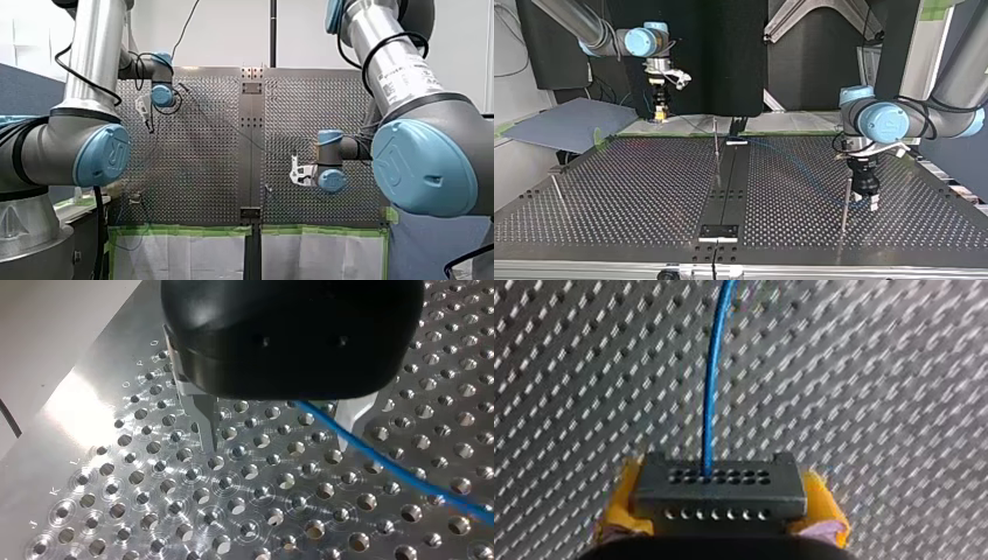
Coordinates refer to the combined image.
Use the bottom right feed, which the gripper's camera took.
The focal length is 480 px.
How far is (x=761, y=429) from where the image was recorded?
0.377 metres

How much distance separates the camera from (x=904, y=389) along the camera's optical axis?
361mm

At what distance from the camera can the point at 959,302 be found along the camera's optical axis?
1.083 ft

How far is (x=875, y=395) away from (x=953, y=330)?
68mm

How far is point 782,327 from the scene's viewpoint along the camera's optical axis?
1.101 ft

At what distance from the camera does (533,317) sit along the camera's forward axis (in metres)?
0.329

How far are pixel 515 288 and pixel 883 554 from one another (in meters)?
0.369

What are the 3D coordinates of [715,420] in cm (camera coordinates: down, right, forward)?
(0.0, -2.0, 37.2)

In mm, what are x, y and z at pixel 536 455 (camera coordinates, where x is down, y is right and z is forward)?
(29, -167, 385)

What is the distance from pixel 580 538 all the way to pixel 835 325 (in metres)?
0.286

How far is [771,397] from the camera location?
0.364m

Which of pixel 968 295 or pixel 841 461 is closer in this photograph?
pixel 968 295

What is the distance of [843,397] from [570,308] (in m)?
0.206

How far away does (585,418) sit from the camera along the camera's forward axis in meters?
0.369

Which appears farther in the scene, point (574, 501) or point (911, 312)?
point (574, 501)

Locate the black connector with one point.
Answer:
(718, 490)

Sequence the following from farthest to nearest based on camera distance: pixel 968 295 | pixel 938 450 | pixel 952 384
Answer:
pixel 938 450
pixel 952 384
pixel 968 295

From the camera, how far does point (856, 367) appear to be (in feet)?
1.152
